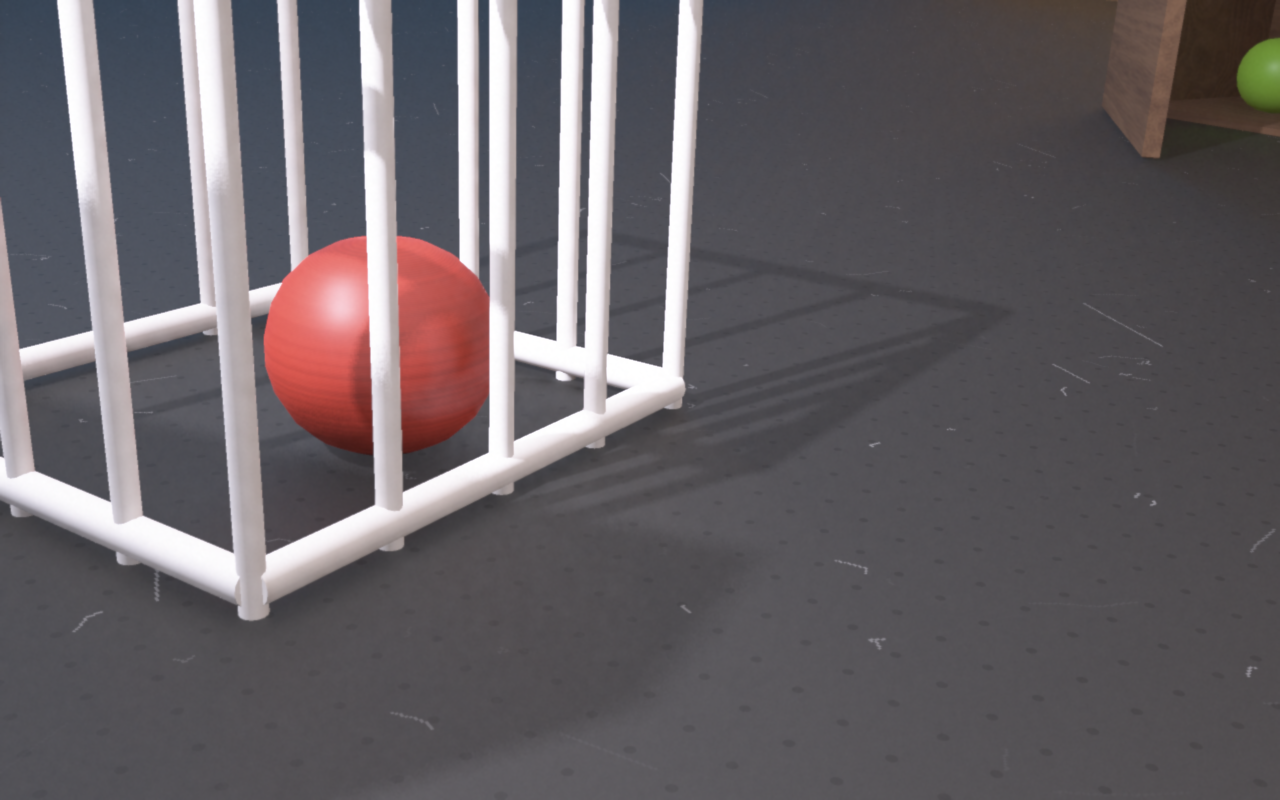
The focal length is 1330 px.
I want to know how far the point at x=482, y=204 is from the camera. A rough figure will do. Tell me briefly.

I'd say 83cm.

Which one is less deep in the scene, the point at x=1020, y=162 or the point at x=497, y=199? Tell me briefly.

The nearer one is the point at x=497, y=199.

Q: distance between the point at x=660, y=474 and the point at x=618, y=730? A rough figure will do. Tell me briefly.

roughly 15cm

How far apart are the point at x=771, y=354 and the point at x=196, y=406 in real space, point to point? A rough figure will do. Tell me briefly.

Estimated: 23cm.

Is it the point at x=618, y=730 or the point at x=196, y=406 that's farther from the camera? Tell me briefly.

The point at x=196, y=406, I'd say.

